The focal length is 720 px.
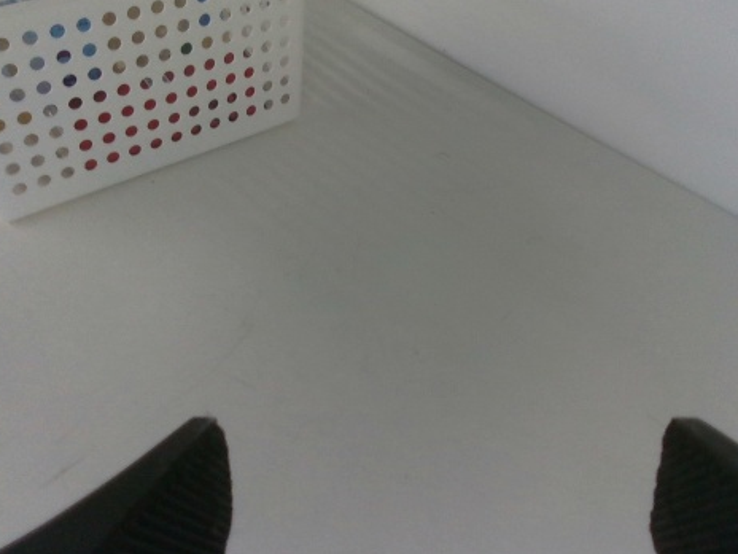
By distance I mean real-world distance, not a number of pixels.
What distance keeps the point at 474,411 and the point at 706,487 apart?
0.996 feet

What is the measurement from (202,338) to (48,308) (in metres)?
0.096

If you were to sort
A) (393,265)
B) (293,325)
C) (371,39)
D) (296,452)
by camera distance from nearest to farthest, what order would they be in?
(296,452) < (293,325) < (393,265) < (371,39)

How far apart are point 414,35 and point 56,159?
386 millimetres

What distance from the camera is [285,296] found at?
0.454m

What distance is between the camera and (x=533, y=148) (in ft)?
1.878

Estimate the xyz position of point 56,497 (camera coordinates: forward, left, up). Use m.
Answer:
(0.359, 0.150, -0.106)

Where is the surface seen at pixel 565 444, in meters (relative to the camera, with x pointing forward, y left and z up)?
(0.385, -0.106, -0.091)

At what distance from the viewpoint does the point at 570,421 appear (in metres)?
0.395

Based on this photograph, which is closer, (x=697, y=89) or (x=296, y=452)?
(x=296, y=452)

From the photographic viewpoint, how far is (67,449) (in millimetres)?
377

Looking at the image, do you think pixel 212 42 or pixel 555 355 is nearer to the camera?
pixel 555 355

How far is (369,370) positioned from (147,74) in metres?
0.241

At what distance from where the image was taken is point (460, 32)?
675 mm

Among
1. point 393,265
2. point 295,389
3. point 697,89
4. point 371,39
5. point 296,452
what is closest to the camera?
point 296,452

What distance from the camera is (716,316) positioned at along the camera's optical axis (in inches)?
17.83

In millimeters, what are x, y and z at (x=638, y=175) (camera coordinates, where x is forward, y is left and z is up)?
(551, -210, 79)

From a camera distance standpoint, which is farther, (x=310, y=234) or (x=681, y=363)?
(x=310, y=234)

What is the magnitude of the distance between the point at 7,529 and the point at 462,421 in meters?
0.227

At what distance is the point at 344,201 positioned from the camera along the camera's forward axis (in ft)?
1.709

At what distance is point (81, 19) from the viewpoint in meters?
0.422

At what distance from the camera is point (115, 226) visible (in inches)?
19.47

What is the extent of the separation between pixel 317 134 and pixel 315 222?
0.350 ft
